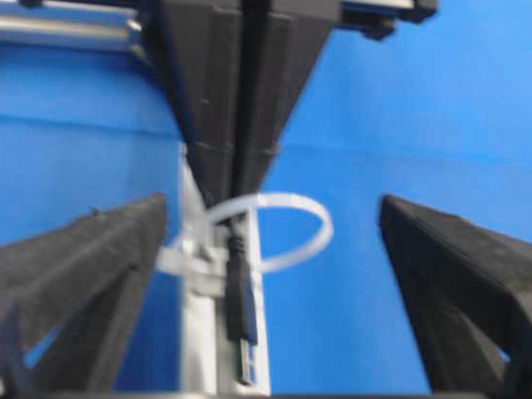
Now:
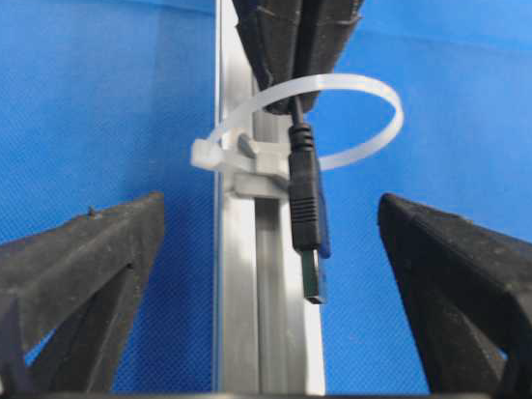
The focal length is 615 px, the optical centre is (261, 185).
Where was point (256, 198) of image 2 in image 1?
[214, 297]
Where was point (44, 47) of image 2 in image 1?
[35, 169]
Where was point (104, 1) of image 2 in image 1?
[87, 128]
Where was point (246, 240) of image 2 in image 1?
[206, 334]
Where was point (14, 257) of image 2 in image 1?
on the gripper
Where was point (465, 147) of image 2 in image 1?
hidden
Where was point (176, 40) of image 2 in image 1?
[147, 160]
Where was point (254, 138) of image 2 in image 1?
[212, 246]
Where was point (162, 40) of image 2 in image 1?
[136, 160]
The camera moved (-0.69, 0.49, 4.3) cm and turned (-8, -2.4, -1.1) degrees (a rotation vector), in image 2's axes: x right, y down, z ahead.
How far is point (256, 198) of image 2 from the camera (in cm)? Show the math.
Same point in image 1: (214, 297)
Lens distortion: small
Corrected for the turn = (214, 297) rotated by (8, 2.4, 1.1) degrees = (239, 209)
Parallax in x = 239 − 256 = -17 px
Pixels from centre = 239 − 261 = -22 px
Depth = (focal length × move right − pixels from centre × move ahead) ÷ parallax = (615 × (-0.69) − (-22) × 4.3) ÷ (-17) = (-424.35 − (-94.6)) ÷ (-17) = -329.75 ÷ (-17) = 19.4 cm
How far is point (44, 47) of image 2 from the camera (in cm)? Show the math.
Same point in image 1: (35, 169)
Lens distortion: small
Corrected for the turn = (35, 169) rotated by (8, 2.4, 1.1) degrees = (62, 79)
Parallax in y = 79 − 47 = 32 px
Pixels from centre = 79 − 185 = -106 px
Depth = (focal length × move down − pixels from centre × move ahead) ÷ parallax = (615 × 0.49 − (-106) × 4.3) ÷ 32 = (301.35 − (-455.8)) ÷ 32 = 757.15 ÷ 32 = 23.7 cm
